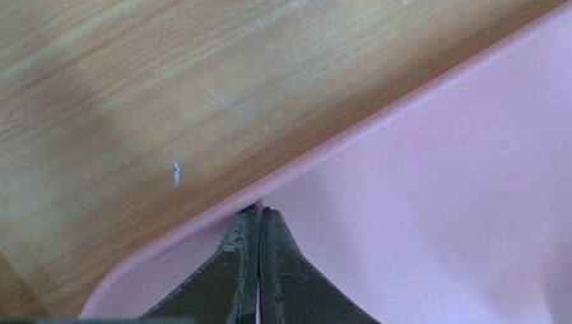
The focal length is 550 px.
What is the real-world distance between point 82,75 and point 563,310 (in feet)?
0.56

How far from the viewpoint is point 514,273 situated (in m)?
0.18

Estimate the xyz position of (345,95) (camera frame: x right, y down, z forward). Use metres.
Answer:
(0.016, -0.018, 0.153)

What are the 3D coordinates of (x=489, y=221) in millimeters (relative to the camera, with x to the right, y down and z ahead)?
(63, 18, 173)

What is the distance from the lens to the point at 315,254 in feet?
0.53

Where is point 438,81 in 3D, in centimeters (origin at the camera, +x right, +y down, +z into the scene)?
(4.3, -2.3, 15.7)

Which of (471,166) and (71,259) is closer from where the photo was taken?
(71,259)

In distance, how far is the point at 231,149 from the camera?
149 millimetres

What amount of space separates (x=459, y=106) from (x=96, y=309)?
0.12 metres

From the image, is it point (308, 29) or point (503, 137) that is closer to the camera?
point (308, 29)

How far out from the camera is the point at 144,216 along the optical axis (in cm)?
14.7

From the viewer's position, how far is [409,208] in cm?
16.5

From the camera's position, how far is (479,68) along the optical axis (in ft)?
0.52

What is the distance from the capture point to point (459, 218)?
17.0 centimetres

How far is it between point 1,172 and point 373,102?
3.93 inches

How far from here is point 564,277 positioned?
187 mm

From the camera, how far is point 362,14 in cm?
14.8

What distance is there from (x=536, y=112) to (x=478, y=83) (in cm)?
2.2

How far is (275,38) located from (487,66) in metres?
0.06

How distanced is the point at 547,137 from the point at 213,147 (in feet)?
0.33

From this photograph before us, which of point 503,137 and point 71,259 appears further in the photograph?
point 503,137
